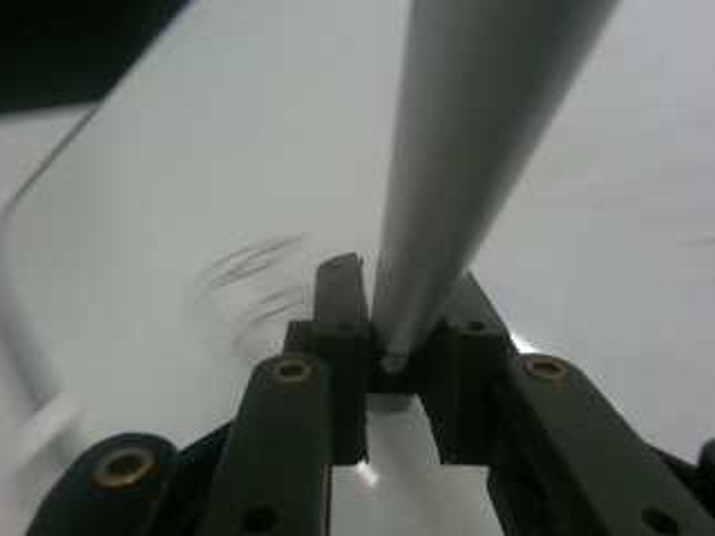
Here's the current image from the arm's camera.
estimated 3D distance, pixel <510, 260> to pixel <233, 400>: 0.082 m.
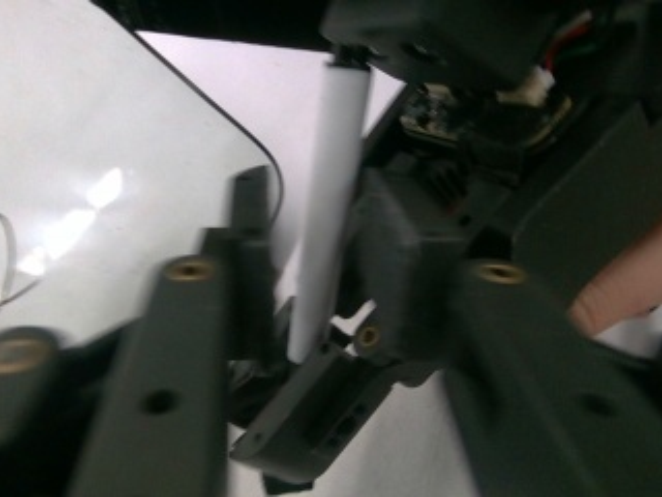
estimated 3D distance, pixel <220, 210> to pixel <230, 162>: 0.030 m.
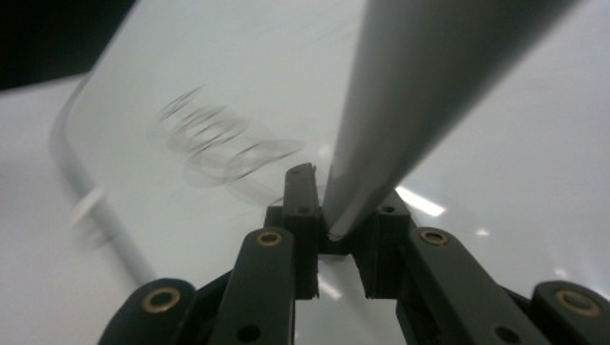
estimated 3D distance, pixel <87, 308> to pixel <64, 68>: 0.387 m.
